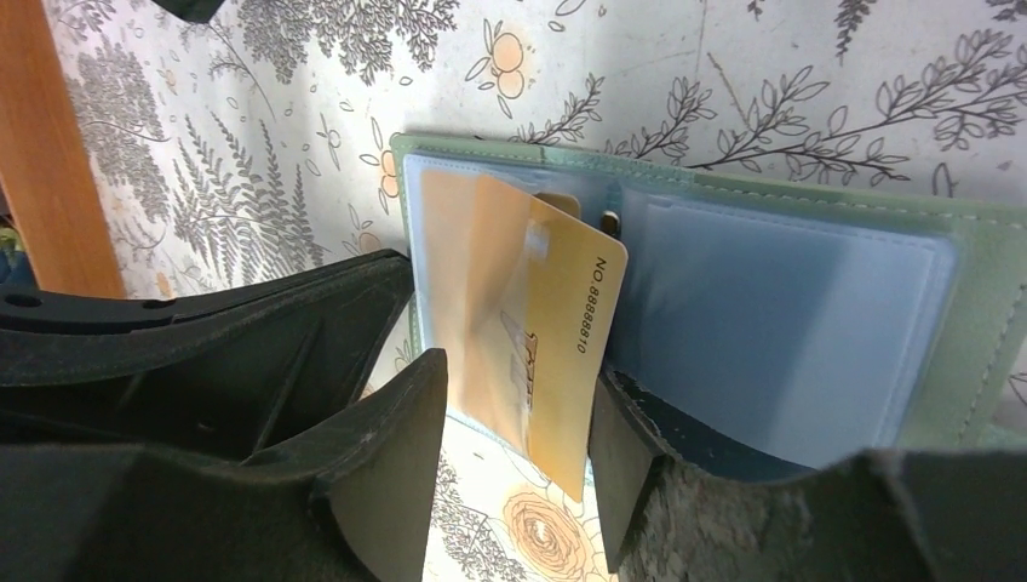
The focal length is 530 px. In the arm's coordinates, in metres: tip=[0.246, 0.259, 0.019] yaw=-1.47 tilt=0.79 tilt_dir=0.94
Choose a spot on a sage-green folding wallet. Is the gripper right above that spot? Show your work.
Sage-green folding wallet: pixel (821, 321)
Where the gripper would land: (521, 357)
Offset right in the picture: about 0.071 m
Offset up in the picture: about 0.026 m
Picture right, in the arm's axes = (cos(yaw), sin(yaw)) = (cos(-1.47), sin(-1.47)) = (0.101, -0.995)
Picture up, in the arm's axes = (-sin(yaw), cos(yaw)) = (0.995, 0.101)
Move = offset right * picture right + offset up * picture up = 0.071 * (0.101, -0.995) + 0.026 * (0.995, 0.101) = (0.033, -0.068) m
New position = tip + move = (0.246, 0.259) + (0.033, -0.068) = (0.279, 0.191) m
Distance to move = sqrt(0.033^2 + (-0.068)^2) = 0.076 m
Lined up (within 0.02 m)? 0.076 >= 0.02, so no
